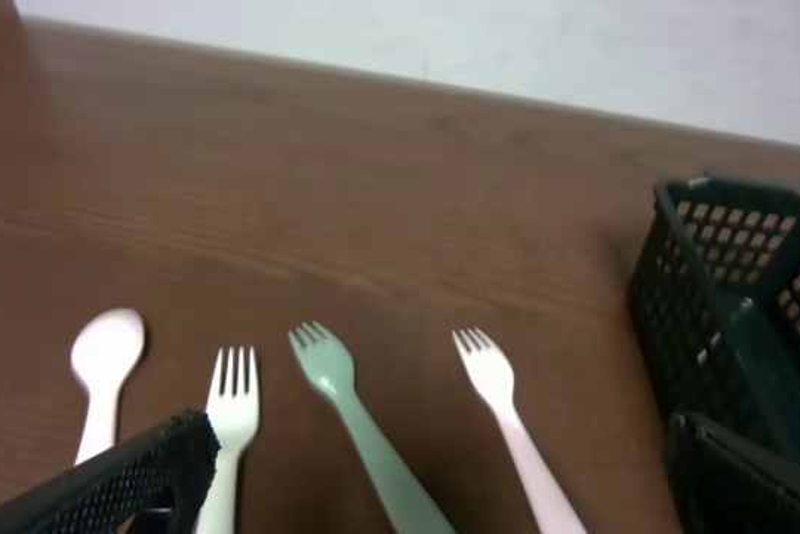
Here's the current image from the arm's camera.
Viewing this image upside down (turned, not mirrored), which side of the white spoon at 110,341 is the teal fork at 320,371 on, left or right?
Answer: Left
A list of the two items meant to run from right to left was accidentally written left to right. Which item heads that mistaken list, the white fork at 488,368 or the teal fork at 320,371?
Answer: The teal fork
